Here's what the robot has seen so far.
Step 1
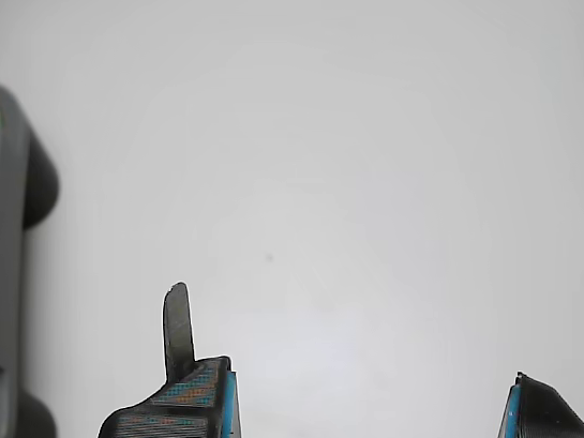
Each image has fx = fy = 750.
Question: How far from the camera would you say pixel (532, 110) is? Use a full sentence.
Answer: In camera coordinates, pixel (532, 110) has a depth of 332 millimeters.

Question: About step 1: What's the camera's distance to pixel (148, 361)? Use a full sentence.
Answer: The picture puts pixel (148, 361) at a depth of 290 millimeters.

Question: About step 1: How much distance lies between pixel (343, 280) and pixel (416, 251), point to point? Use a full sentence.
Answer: The Euclidean distance from pixel (343, 280) to pixel (416, 251) measures 33 millimeters.

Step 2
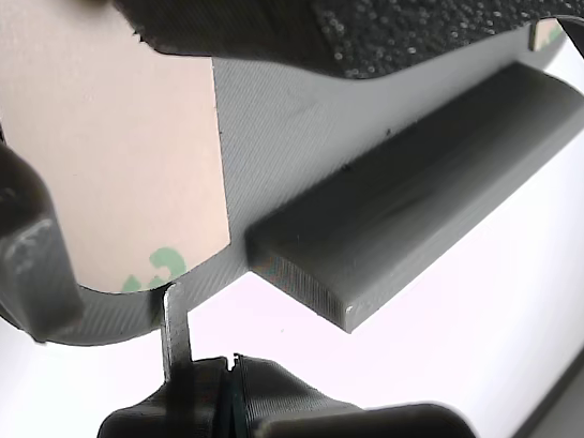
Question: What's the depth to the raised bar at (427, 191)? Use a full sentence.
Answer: Along the camera's viewing axis, the raised bar at (427, 191) is 126 millimeters out.

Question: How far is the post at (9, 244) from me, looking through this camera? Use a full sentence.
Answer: From where the picture was taken, the post at (9, 244) is about 58 millimeters away.

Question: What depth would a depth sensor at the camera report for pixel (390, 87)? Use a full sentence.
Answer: From where the picture was taken, pixel (390, 87) is about 130 millimeters away.

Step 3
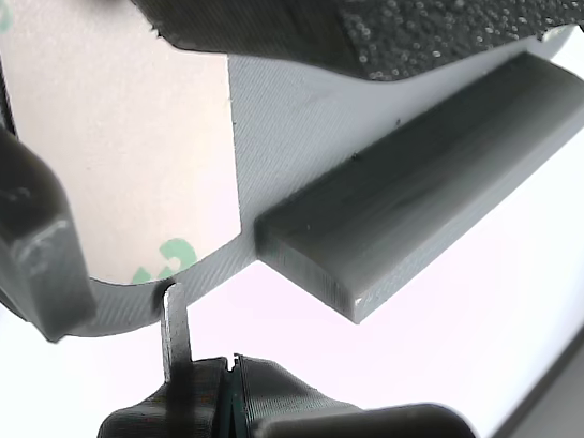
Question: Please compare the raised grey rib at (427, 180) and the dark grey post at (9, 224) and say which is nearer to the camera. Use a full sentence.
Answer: Between the raised grey rib at (427, 180) and the dark grey post at (9, 224), the one that comes first in depth is the dark grey post.

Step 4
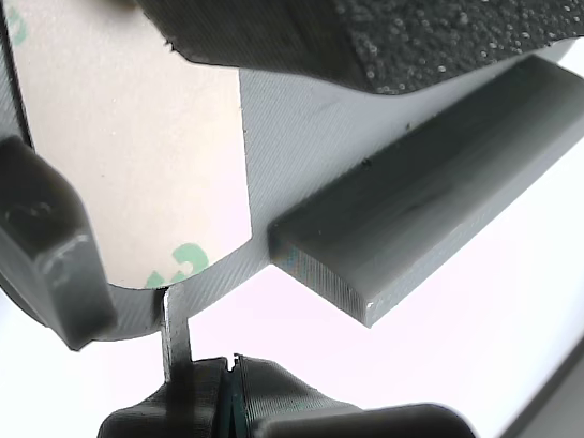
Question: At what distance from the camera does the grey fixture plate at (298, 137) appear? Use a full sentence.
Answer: The depth of the grey fixture plate at (298, 137) is 113 millimeters.

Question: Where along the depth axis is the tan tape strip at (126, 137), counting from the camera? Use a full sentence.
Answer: From the lens, the tan tape strip at (126, 137) is about 88 millimeters away.

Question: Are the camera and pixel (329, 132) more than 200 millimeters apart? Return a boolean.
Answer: False

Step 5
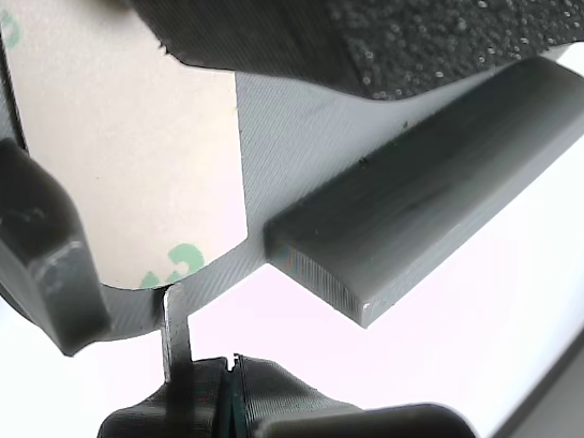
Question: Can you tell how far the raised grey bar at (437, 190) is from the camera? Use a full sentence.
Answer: The camera is separated from the raised grey bar at (437, 190) by 126 millimeters.

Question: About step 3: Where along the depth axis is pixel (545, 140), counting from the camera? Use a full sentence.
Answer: The depth of pixel (545, 140) is 141 millimeters.

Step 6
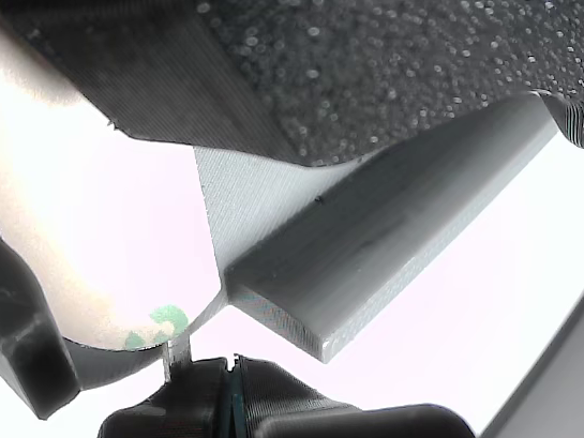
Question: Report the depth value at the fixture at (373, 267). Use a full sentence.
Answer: From the lens, the fixture at (373, 267) is about 123 millimeters away.

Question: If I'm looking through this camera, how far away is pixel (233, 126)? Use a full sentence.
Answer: Pixel (233, 126) lies at roughly 65 millimeters from the camera.

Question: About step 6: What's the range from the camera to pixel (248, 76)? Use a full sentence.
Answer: Pixel (248, 76) has a depth from the camera of 56 millimeters.

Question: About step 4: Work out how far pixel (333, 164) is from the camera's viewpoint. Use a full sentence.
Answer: The camera's distance to pixel (333, 164) comes out to 124 millimeters.

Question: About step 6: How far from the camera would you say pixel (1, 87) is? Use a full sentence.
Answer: The range from the camera to pixel (1, 87) is 73 millimeters.

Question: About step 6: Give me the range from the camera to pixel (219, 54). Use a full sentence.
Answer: Relative to the camera, pixel (219, 54) sits at a depth of 53 millimeters.

